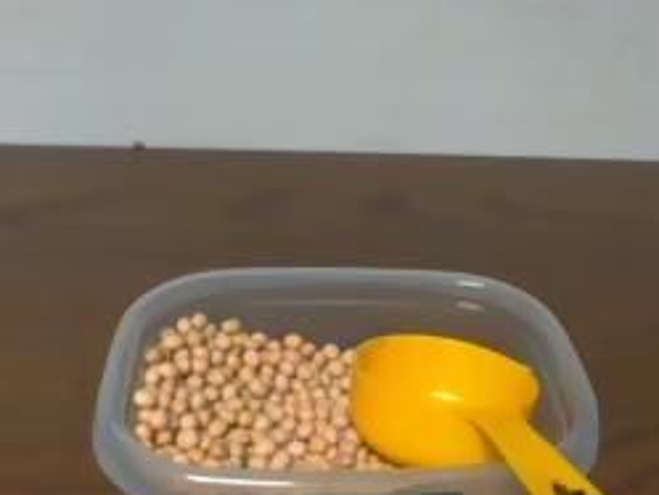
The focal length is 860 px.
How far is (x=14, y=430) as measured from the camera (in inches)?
14.07

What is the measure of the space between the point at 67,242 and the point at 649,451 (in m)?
0.33

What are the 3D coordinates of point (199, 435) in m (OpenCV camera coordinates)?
(-0.040, 0.060, 0.275)

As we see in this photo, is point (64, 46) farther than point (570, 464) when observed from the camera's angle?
Yes

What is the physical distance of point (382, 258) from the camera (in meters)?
0.49

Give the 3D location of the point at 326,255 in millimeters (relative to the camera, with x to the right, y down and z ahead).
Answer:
(0, 5, 492)

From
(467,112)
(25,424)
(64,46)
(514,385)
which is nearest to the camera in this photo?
(514,385)

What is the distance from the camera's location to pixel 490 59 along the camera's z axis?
1.942 ft

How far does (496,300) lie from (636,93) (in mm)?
352

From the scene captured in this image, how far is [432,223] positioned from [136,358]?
27.8 centimetres

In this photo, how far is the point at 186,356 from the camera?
303mm

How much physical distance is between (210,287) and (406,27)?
0.32 m

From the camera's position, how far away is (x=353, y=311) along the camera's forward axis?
0.33 meters

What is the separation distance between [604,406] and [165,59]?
36.1 cm

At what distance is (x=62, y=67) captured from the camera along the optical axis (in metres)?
0.58

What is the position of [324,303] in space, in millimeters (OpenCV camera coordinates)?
(-1, 22, 331)

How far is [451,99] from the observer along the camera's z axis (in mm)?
603

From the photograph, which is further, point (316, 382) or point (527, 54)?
point (527, 54)

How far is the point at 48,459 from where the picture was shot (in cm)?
34.2

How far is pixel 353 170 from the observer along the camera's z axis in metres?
0.59

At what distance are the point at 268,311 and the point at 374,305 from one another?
0.04m

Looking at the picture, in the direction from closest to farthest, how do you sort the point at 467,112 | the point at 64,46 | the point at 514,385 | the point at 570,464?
the point at 570,464
the point at 514,385
the point at 64,46
the point at 467,112
